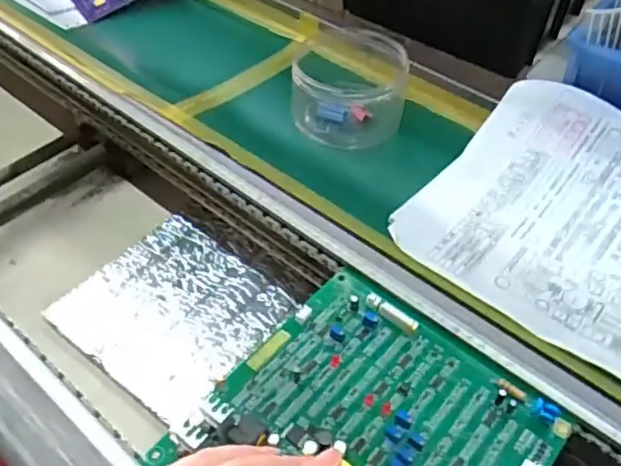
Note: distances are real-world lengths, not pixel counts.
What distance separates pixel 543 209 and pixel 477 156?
0.07m

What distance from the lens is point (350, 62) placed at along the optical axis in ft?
1.81

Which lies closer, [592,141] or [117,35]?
[592,141]

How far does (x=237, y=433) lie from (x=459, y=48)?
0.41 metres

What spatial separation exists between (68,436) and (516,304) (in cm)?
28.6

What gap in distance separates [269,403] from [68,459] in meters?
0.12

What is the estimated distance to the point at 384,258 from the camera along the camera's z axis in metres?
0.43

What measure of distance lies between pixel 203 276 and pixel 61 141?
242 mm

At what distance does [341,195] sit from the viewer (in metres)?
0.51

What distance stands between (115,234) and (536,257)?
0.40 m

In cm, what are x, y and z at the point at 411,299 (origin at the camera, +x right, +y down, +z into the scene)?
(6.9, 4.5, 41.4)

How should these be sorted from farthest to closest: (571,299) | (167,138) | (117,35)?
(117,35) > (167,138) > (571,299)

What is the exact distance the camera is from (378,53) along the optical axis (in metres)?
0.54

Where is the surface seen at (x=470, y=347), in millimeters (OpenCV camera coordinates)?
(104, 74, 396)

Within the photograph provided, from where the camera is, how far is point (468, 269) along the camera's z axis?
0.42 metres

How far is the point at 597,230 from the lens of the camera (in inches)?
17.22

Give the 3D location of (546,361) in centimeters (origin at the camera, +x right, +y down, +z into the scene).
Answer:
(14.7, 8.0, 37.8)

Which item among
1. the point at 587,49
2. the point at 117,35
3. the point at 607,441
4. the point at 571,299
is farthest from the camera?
the point at 117,35

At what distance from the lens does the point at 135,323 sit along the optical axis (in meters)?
0.52

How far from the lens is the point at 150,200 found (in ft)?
2.08

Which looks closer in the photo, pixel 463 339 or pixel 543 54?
pixel 463 339

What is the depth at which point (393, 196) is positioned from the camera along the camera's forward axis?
503 mm

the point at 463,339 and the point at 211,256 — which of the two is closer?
the point at 463,339
